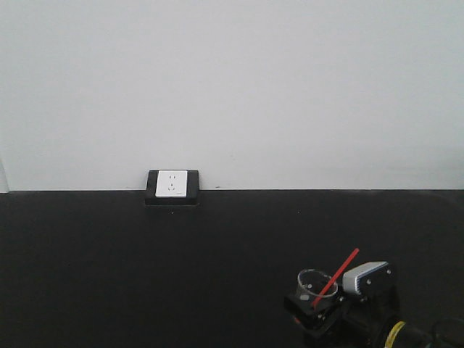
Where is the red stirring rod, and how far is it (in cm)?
(338, 272), 55.6 cm
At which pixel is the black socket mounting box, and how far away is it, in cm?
(193, 198), 101.7 cm
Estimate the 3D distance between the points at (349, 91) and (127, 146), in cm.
64.2
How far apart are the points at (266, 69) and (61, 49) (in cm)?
53.4
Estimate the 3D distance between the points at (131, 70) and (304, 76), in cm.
46.3
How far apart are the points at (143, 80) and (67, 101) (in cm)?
22.3
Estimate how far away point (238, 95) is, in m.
0.978
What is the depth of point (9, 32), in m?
0.888
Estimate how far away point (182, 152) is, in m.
1.046
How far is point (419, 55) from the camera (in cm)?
94.2
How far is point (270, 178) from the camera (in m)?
1.086
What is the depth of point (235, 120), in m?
1.012
